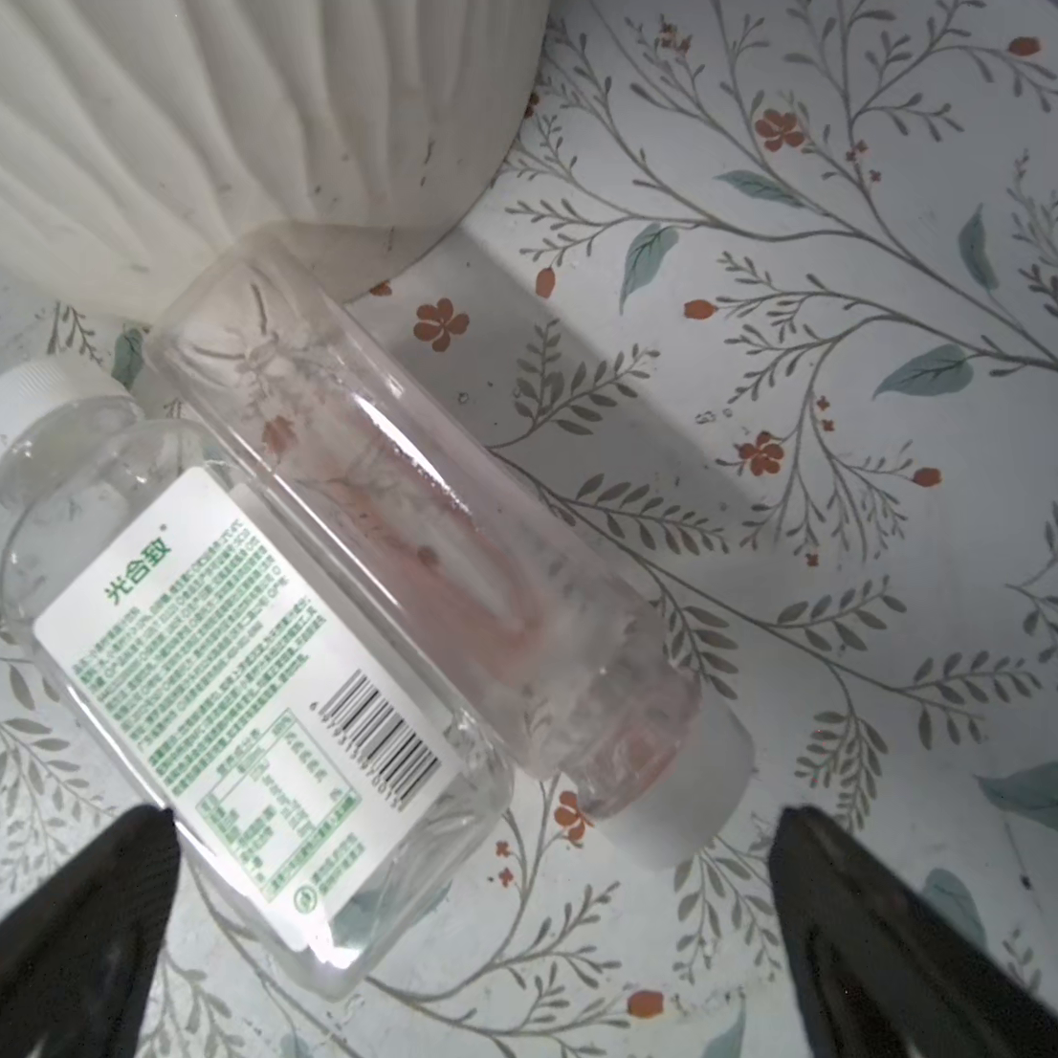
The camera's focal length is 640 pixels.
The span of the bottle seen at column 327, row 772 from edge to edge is 6.8 centimeters.
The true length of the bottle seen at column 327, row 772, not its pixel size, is 16.0 centimeters.
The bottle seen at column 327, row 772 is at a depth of 14.3 centimeters.
